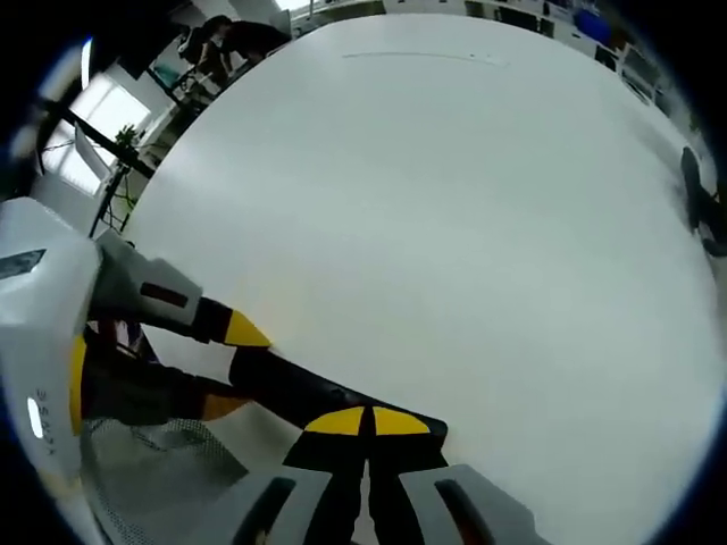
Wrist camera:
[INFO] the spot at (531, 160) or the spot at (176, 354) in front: The spot at (531, 160)
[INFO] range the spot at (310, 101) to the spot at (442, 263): 0.292 m
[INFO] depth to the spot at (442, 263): 0.149 m
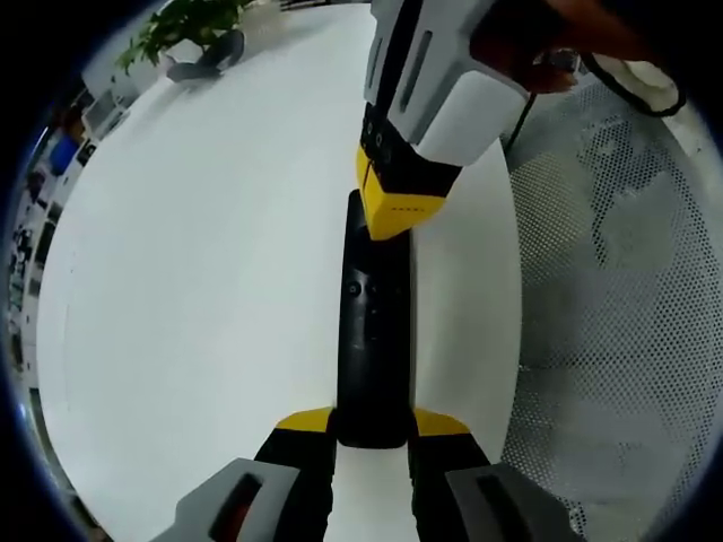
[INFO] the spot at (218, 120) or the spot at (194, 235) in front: The spot at (194, 235)
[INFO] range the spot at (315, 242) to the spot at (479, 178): 0.135 m
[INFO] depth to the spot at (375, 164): 0.080 m
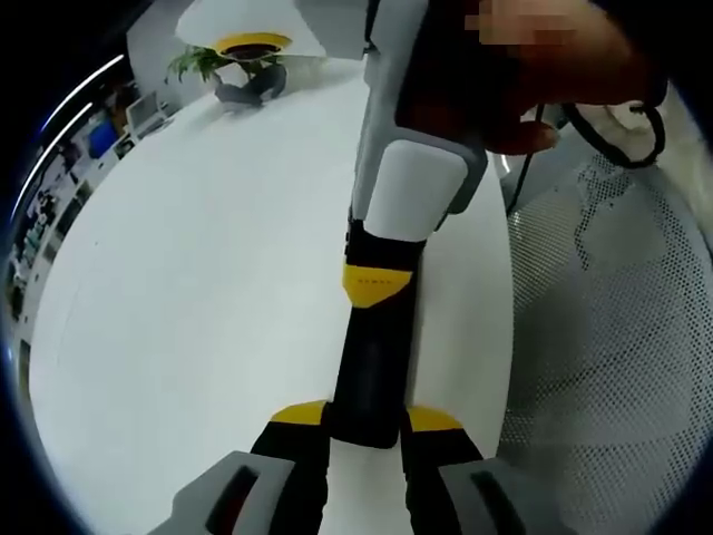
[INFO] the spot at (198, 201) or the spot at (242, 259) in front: The spot at (242, 259)
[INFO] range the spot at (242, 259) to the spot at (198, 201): 0.128 m
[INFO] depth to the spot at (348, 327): 0.141 m
